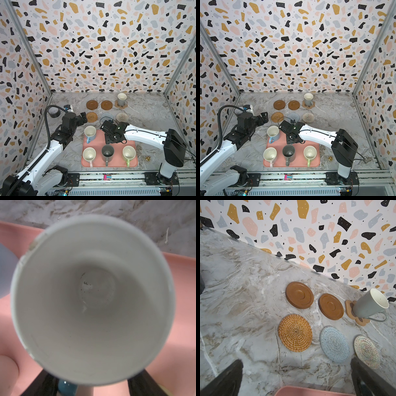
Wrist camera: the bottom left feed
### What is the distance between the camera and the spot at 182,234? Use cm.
14.5 centimetres, roughly.

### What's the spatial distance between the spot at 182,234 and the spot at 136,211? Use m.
0.064 metres

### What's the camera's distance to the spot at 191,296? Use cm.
Around 15.5 centimetres.

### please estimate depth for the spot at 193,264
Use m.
Roughly 0.145 metres.

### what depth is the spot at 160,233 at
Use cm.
I'd estimate 14.6 centimetres.

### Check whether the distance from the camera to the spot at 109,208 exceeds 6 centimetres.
yes

